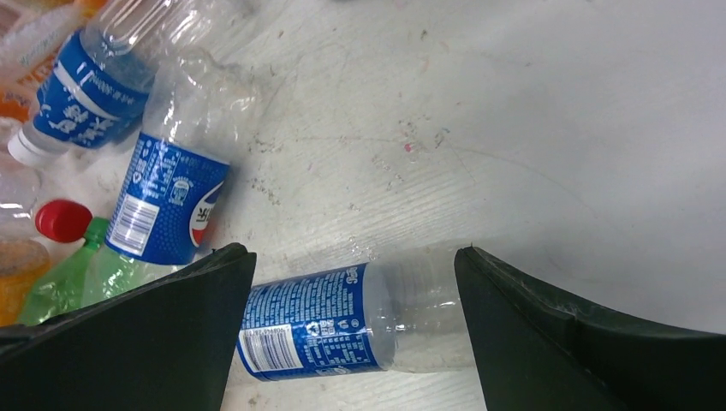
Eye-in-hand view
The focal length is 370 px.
- What's the distance between the gripper's fingertips and the small orange bottle at column 23, row 254 in cm? Just the number.
= 28.2
- In a straight line, how far is the green bottle at column 56, row 291 from the fingertips in cm? Just the number.
= 24.2
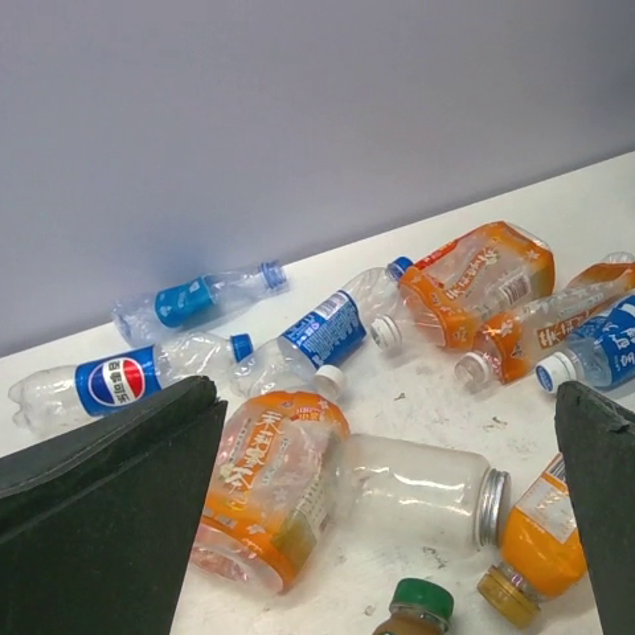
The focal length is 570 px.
- What's the distance between the gripper's fingertips and the orange bottle at column 269, row 496 in cm? Just the number.
= 30.1
- In a straight line, how far is the green cap from the fingertips in cm? Just the number.
= 26.3
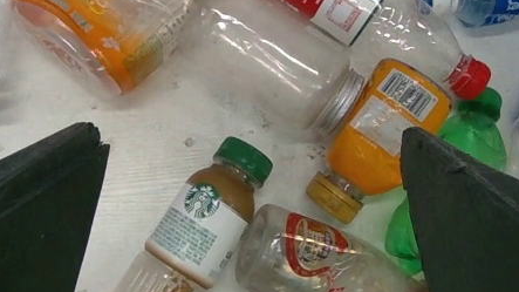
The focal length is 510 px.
- What's the distance between the gripper's fingertips and the small orange bottle at column 402, row 101 in cm? Just the number.
= 21.6
- In a straight line, how far is the green bottle at column 471, row 133 from the fingertips in cm? Just the number.
= 27.2
